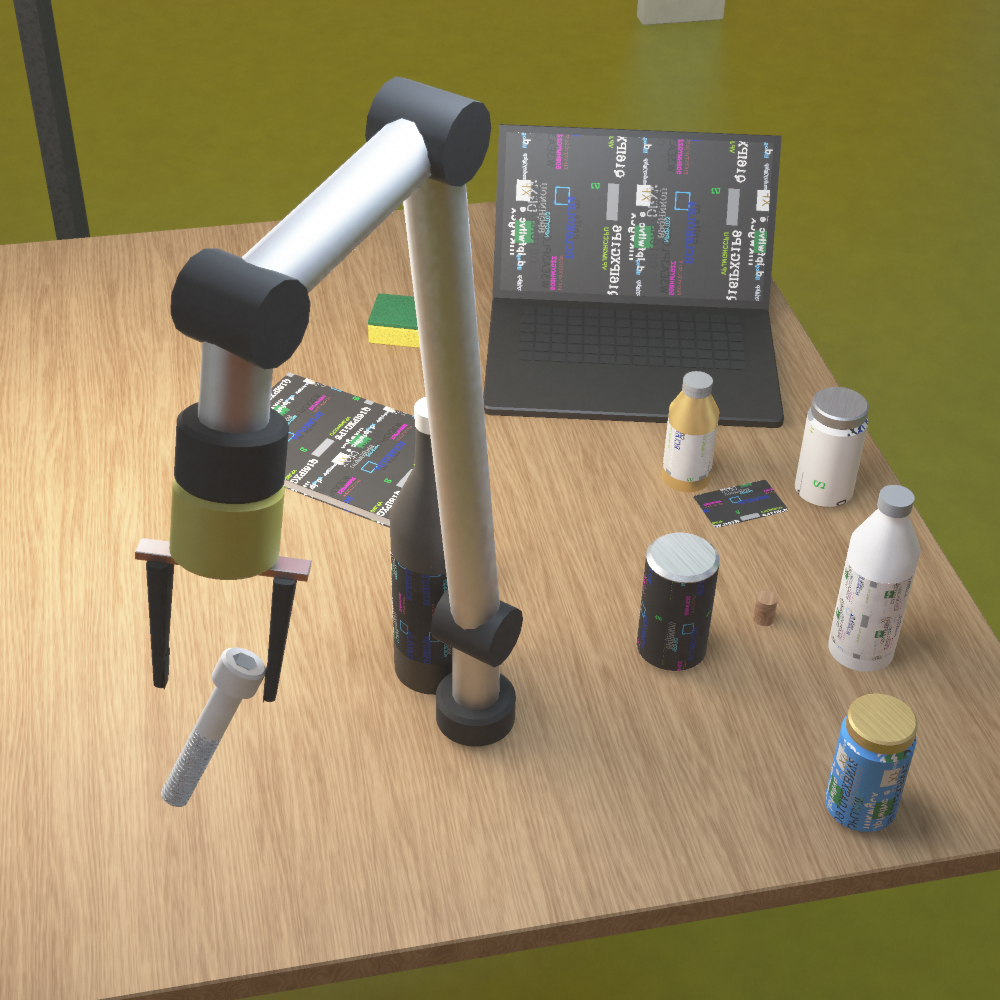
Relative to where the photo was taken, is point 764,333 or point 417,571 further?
point 764,333

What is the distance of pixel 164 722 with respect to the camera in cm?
143.5

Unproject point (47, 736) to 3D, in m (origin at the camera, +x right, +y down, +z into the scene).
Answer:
(-0.401, 0.210, 1.420)

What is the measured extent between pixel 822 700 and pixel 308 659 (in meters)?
0.478

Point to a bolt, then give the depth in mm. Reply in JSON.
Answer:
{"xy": [227, 695], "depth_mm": 1030}

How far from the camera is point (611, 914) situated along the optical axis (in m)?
1.290

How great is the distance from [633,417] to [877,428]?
154.0 cm

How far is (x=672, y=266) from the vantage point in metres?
1.937

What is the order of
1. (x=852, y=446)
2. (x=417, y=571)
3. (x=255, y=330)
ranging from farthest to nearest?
(x=852, y=446) → (x=417, y=571) → (x=255, y=330)

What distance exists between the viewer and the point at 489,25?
15.147ft

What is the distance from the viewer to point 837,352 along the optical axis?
3396mm

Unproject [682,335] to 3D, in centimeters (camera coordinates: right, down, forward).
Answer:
(21.6, -19.5, 189.6)

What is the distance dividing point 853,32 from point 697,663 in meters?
3.579

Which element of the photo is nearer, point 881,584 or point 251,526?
point 251,526

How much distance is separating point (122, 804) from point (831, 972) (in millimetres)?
1243

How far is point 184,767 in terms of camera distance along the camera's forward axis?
1058 mm

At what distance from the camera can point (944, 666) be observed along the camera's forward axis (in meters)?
1.508

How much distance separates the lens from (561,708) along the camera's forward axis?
1458 mm
